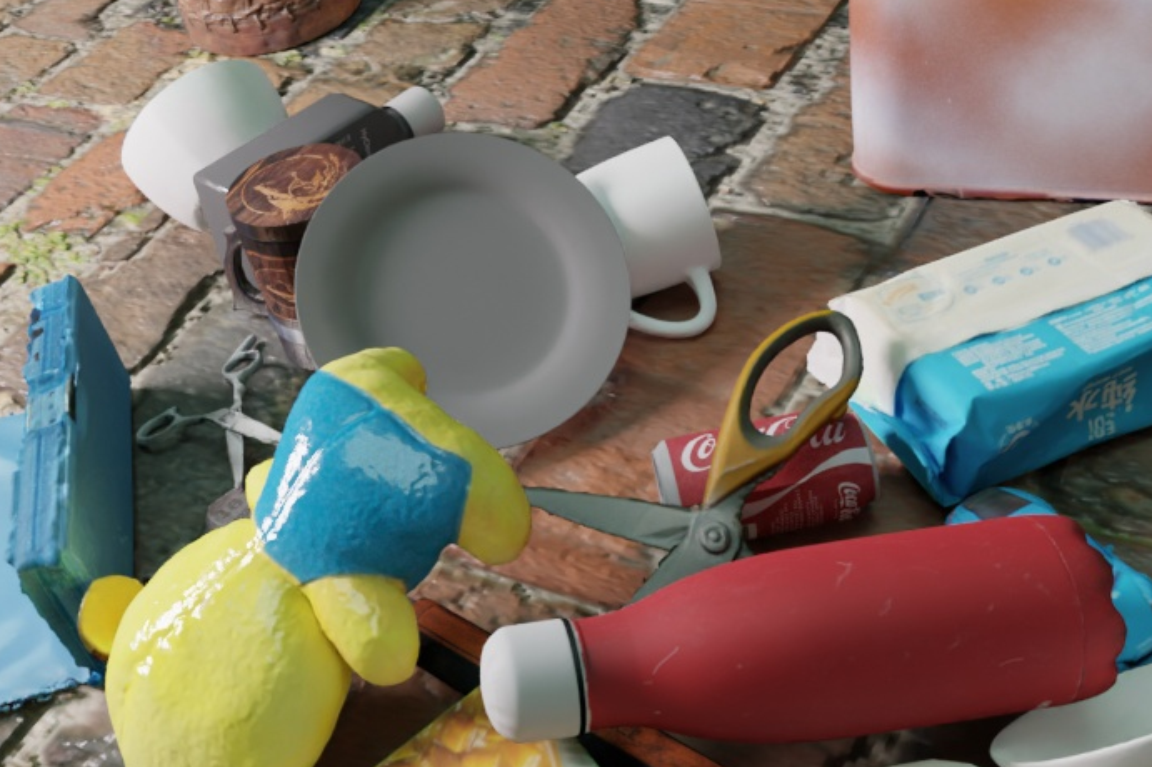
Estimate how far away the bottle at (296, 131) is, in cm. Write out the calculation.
Opposite edges: (228, 279), (427, 89)
Real span across the line of sight ~ 17.6 cm
Apparent span = sqrt((427 - 228)**2 + (279 - 89)**2) = 275 px
Focal length ~ 1530 px
Distance from the camera = focal length * real span / apparent span = 1530 * 17.6 / 275 = 97.9 cm
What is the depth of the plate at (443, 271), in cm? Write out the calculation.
Opposite edges: (295, 288), (631, 288)
Real span across the line of sight ~ 17.9 cm
Apparent span = 631 - 295 = 336 px
Distance from the camera = focal length * real span / apparent span = 1530 * 17.9 / 336 = 81.5 cm
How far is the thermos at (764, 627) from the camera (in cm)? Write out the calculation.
Opposite edges: (479, 692), (1109, 599)
Real span across the line of sight ~ 24.4 cm
Apparent span = sqrt((1109 - 479)**2 + (692 - 599)**2) = 637 px
Distance from the camera = focal length * real span / apparent span = 1530 * 24.4 / 637 = 58.6 cm
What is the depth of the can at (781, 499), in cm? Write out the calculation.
Opposite edges: (659, 499), (872, 456)
Real span across the line of sight ~ 10.1 cm
Apparent span = sqrt((872 - 659)**2 + (499 - 456)**2) = 217 px
Distance from the camera = focal length * real span / apparent span = 1530 * 10.1 / 217 = 71.2 cm
